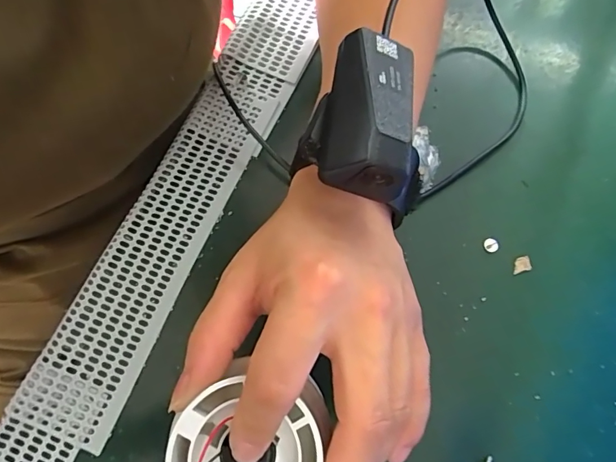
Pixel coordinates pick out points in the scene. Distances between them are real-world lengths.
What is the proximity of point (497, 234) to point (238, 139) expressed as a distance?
171 millimetres

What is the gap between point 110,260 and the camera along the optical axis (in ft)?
0.85

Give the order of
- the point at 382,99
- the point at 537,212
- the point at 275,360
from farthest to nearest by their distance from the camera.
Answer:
the point at 537,212, the point at 382,99, the point at 275,360

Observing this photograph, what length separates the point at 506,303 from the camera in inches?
10.07

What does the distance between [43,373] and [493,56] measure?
34.0 centimetres

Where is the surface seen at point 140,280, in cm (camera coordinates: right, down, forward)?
(-9.6, 2.8, 25.6)

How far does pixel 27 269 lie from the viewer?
0.963ft

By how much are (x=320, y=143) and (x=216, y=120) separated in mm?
129

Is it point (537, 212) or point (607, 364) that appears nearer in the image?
point (607, 364)

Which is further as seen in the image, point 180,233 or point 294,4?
point 294,4

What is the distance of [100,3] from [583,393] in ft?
0.98

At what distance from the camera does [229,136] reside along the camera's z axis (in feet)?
0.92

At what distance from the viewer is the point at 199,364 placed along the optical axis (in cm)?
16.4

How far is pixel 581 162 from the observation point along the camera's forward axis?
0.28m

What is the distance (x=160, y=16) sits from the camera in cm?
18.8

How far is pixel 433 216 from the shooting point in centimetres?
27.7

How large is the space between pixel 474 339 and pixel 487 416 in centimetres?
3.9

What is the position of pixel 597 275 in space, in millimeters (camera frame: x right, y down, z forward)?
(170, 25, 260)

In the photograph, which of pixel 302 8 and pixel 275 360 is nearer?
pixel 275 360

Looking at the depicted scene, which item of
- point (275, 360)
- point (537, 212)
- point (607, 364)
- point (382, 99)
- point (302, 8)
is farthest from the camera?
point (302, 8)

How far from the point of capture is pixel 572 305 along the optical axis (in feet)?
0.84

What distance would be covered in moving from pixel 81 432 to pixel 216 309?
0.412ft

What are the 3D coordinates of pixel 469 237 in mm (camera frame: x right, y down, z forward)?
(98, 3, 269)
